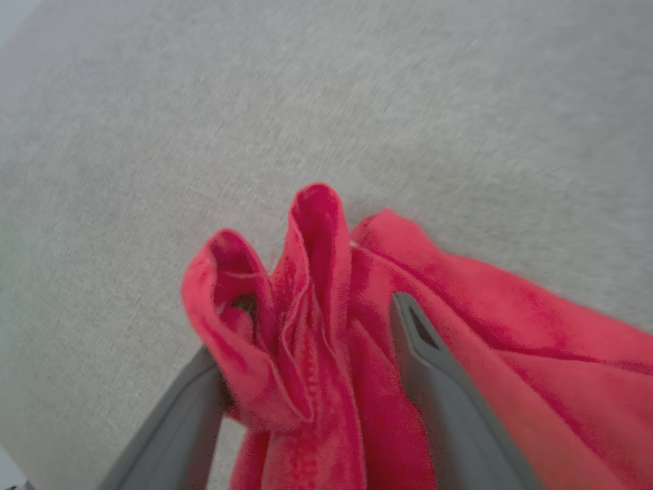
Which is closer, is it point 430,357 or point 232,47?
point 430,357

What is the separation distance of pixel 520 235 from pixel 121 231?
0.229 meters

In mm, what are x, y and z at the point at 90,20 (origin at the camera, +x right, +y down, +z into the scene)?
(-249, -237, 336)

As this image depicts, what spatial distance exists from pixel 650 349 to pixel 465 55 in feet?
0.557

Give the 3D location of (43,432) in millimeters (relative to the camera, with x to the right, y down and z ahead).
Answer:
(-180, 119, 202)

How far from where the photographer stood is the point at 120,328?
19.5 centimetres

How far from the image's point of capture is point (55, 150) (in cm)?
26.5

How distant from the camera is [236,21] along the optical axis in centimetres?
26.2

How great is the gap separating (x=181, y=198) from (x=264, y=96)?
0.086m

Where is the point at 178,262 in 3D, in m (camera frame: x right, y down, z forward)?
(-0.087, 0.010, 0.195)

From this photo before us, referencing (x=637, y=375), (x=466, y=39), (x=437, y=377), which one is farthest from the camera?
(x=466, y=39)

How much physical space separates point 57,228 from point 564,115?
1.067ft

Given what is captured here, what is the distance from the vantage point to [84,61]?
0.303 m

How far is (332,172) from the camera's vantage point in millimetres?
188

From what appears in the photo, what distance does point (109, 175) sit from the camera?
0.234m

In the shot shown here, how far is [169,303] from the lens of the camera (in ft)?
0.619

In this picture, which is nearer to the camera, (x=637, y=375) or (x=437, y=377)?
(x=437, y=377)

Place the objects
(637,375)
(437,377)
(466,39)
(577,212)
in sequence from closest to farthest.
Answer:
(437,377)
(637,375)
(577,212)
(466,39)

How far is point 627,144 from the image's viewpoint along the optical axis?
15.9 cm

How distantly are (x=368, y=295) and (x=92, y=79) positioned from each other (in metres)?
0.318

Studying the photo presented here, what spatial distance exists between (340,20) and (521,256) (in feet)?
0.643

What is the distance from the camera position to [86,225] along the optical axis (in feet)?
0.739

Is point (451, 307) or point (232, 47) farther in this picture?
point (232, 47)
